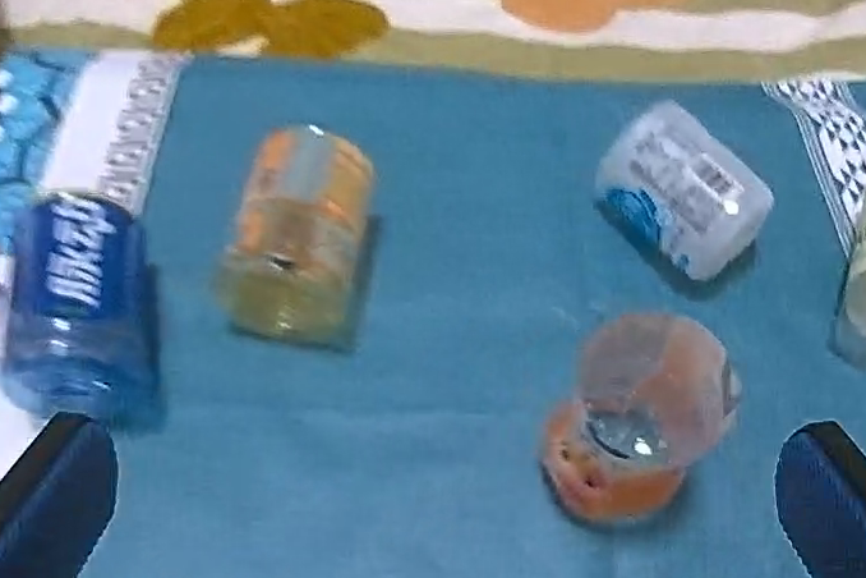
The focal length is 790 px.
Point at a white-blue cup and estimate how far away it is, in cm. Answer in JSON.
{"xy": [681, 189], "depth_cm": 36.9}
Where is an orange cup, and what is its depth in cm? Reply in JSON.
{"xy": [636, 426], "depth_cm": 26.3}
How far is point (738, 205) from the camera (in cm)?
35.9
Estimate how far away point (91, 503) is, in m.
0.10
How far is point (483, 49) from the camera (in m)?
0.78
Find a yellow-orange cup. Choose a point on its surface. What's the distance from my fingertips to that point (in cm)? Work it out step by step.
Where the fingertips would meet: pixel (448, 402), depth ≈ 13.1 cm
Yellow-orange cup: pixel (298, 234), depth ≈ 32.5 cm
Forward = object depth - fingertip depth = 32.5 - 13.1 = 19.4 cm
Right of the fingertips ≈ -6.3 cm
Down from the fingertips ≈ -1.9 cm
Straight-line distance = √(forward² + right² + down²) = √(19.4² + (-6.3)² + (-1.9)²) = 20.5 cm
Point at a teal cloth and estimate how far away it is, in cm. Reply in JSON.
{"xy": [406, 567], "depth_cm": 29.6}
